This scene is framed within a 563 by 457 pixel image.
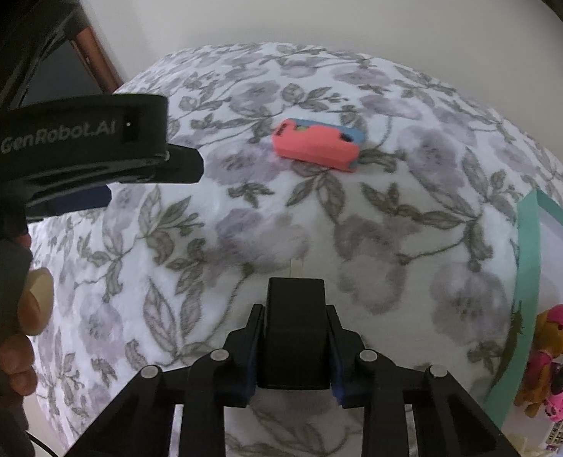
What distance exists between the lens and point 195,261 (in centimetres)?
16.1

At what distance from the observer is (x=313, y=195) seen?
0.17 meters

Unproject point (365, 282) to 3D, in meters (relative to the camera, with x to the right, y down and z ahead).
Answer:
(0.052, 0.033, 0.136)

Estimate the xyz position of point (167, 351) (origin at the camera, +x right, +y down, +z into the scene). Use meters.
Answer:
(-0.079, 0.082, 0.132)

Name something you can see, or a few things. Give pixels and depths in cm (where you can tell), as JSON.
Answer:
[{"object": "teal-rimmed box", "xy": [528, 271]}, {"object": "black plug adapter", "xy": [295, 332], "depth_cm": 8.8}, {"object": "toy dog", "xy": [551, 343]}]

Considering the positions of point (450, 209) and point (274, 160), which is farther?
point (274, 160)

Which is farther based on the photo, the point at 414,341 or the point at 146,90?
the point at 146,90

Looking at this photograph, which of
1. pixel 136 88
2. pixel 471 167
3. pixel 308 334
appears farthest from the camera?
pixel 136 88

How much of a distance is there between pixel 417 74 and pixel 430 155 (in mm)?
189

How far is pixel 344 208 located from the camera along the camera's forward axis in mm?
162

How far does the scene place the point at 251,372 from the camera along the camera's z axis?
7.0cm

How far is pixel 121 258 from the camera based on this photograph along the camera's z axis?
0.571ft

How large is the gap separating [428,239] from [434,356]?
7.9 centimetres

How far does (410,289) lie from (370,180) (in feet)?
0.28

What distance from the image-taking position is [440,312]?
0.12 metres

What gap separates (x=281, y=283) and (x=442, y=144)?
20.1cm

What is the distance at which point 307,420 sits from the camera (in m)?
0.10

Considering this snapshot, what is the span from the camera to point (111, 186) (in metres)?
0.22
